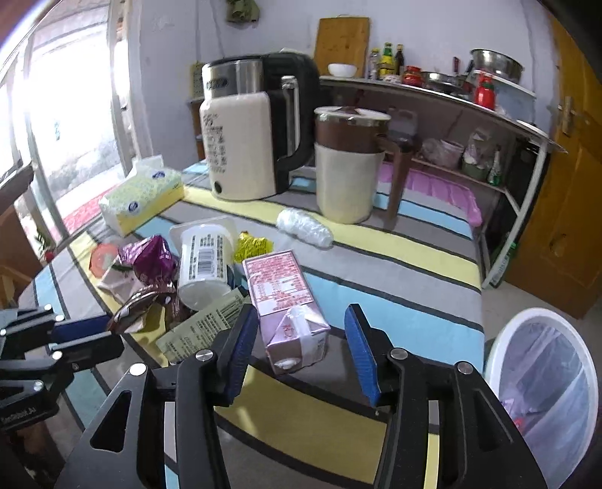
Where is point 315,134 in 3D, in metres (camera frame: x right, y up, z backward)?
(0.020, 0.139, -0.247)

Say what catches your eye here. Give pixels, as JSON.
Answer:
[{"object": "crumpled clear bag", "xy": [305, 226]}, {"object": "white bin", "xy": [542, 384]}]

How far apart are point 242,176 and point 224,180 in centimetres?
2.9

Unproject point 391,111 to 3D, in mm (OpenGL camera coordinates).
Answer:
(443, 681, -895)

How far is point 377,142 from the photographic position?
215mm

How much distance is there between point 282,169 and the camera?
0.33 m

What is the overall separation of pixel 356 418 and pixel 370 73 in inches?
53.07

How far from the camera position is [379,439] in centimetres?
10.6

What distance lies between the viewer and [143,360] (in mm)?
145

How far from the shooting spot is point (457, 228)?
28.1cm

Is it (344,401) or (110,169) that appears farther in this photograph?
(110,169)

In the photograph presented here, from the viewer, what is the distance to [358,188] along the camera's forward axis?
0.833ft

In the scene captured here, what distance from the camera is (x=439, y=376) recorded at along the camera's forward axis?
6.4cm

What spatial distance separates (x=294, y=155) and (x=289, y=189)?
7.8cm

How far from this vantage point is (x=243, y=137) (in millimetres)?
281

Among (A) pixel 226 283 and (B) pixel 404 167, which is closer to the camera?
(A) pixel 226 283

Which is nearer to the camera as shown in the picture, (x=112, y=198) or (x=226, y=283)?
(x=226, y=283)

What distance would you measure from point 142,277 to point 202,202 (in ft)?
0.72
